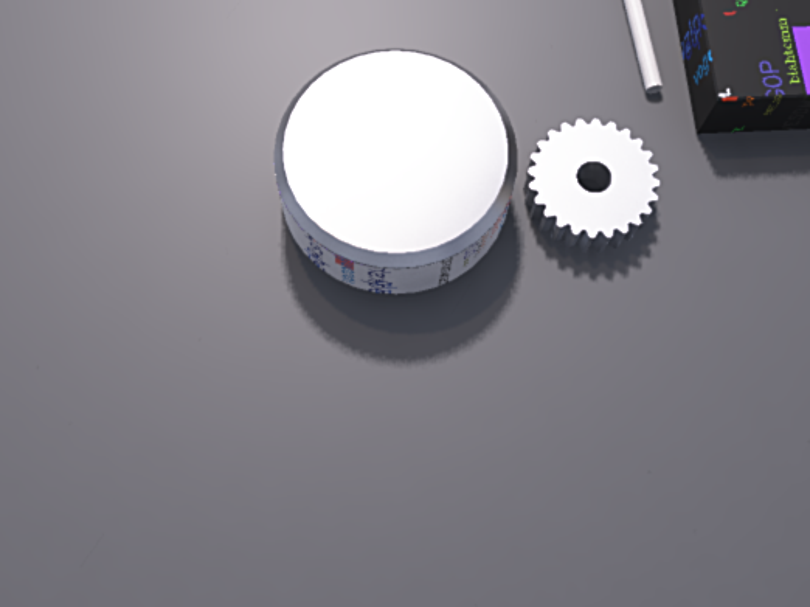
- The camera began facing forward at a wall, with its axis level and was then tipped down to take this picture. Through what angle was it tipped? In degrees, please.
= 72
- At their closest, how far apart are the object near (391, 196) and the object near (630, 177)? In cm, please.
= 0.6
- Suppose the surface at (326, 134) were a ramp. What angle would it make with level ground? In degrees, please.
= 0
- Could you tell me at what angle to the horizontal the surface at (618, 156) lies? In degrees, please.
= 0
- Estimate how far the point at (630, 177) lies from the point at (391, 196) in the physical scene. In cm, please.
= 9.1
